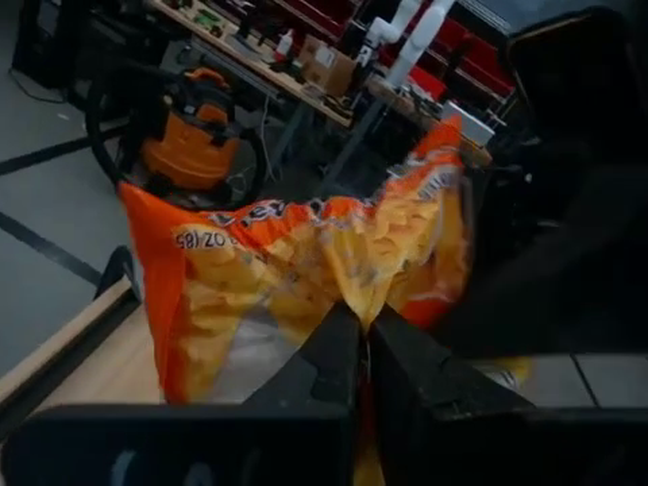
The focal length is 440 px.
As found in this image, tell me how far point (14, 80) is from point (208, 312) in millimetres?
2805

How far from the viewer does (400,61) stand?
2.311 meters

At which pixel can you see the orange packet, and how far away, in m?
[342,292], 0.099 m

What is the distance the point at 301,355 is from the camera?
74mm

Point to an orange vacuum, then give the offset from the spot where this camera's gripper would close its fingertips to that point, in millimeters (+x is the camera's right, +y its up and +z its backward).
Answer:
[193, 128], offset (-624, 558, -1955)

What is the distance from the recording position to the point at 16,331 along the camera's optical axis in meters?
1.272

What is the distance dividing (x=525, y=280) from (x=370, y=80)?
2441 millimetres

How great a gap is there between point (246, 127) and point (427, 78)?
4.516 feet

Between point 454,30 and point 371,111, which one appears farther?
point 454,30

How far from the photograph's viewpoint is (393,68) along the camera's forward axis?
2.342 meters

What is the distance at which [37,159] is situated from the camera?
74.22 inches

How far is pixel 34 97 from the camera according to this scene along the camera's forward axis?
2.234 meters

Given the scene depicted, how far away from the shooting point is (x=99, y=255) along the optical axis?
166.0 centimetres

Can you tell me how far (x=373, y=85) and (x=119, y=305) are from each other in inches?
85.08

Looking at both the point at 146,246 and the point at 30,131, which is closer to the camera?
the point at 146,246

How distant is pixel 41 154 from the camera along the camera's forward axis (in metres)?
1.919

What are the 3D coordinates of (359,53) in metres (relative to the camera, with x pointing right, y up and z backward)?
(0.196, 1.037, -2.396)

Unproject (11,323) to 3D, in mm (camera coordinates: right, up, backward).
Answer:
(-926, -238, -1282)
